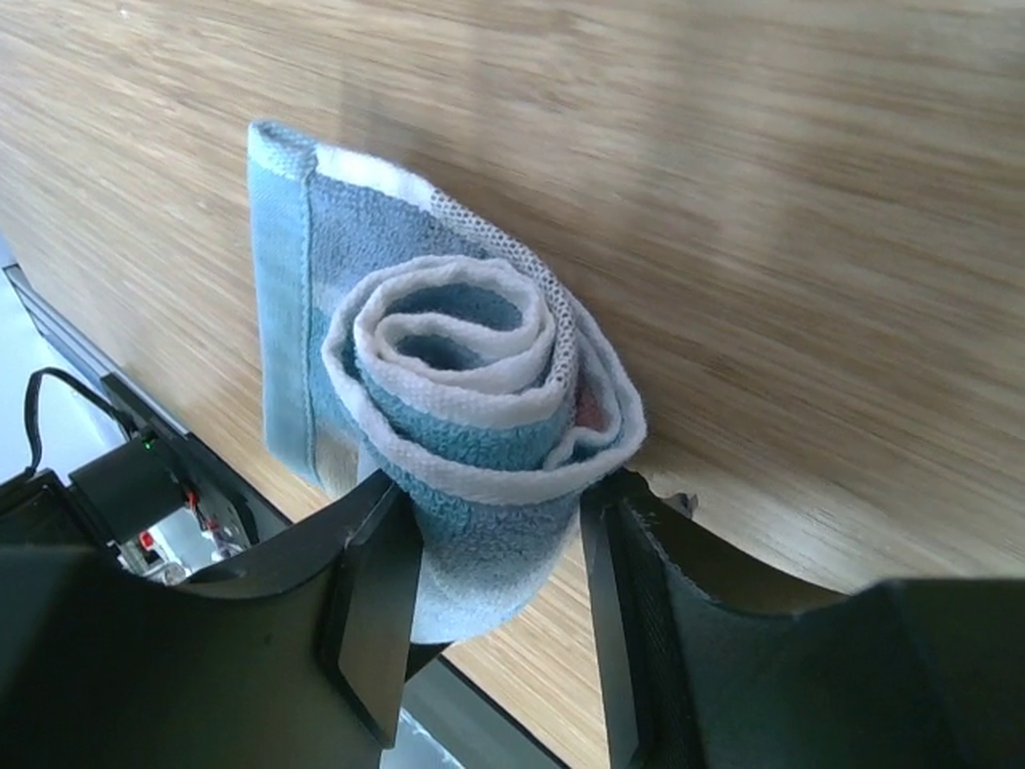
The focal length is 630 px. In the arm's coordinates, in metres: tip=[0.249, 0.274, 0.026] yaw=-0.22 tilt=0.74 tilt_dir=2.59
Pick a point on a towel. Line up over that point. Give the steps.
Towel: at (425, 345)
Where the gripper would land: (545, 426)
Error right in the picture ~ -0.001 m
Error up in the picture ~ 0.042 m
Picture right, in the arm's axes = (cos(yaw), sin(yaw)) = (cos(-0.22), sin(-0.22)) = (0.976, -0.218)
Picture up, in the arm's axes = (-sin(yaw), cos(yaw)) = (0.218, 0.976)
Move = error right * picture right + error up * picture up = -0.001 * (0.976, -0.218) + 0.042 * (0.218, 0.976) = (0.008, 0.041) m
Target = tip + move = (0.249, 0.274) + (0.008, 0.041) = (0.257, 0.315) m
Distance to move = sqrt(0.008**2 + 0.041**2) = 0.042 m
Lined up before the move (within 0.02 m)? 0.042 >= 0.02, so no
